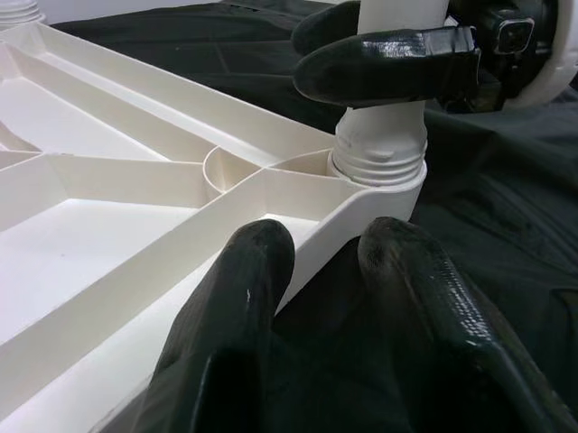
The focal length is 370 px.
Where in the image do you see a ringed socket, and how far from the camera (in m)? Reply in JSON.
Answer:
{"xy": [379, 158], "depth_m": 0.170}

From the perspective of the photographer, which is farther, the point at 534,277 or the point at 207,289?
the point at 534,277

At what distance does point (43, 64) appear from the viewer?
309 mm

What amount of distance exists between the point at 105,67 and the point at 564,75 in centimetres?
32.0

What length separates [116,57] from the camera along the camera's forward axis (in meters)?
0.292

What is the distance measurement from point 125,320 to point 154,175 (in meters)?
0.080

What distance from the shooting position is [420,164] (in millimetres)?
184

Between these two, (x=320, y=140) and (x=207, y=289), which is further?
(x=320, y=140)

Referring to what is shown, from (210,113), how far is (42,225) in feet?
0.401

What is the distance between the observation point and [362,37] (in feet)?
0.422

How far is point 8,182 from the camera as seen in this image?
0.605 ft

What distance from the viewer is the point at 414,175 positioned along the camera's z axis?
181 mm

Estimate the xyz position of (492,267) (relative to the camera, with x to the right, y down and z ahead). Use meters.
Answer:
(0.094, 0.024, 0.171)

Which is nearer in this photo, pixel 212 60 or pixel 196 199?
pixel 196 199

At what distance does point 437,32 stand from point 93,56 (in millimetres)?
300

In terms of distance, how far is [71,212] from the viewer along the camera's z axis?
0.647 ft

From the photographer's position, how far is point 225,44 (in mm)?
399

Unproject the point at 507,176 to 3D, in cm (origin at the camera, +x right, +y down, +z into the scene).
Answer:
(12.9, -2.4, 21.9)
